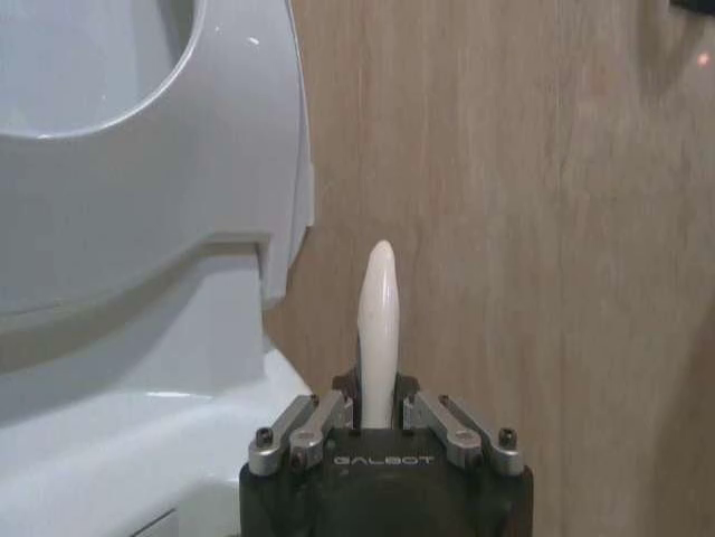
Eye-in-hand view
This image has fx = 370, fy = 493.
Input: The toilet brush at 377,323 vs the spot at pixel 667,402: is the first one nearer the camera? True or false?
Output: true
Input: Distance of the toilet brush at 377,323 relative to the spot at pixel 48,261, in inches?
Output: approximately 6.6 in
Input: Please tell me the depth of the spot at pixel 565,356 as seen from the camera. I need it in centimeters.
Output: approximately 38.4 cm
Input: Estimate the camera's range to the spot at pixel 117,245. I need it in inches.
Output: approximately 8.2 in
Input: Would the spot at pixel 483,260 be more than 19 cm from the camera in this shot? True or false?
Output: true
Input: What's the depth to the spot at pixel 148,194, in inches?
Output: approximately 8.5 in
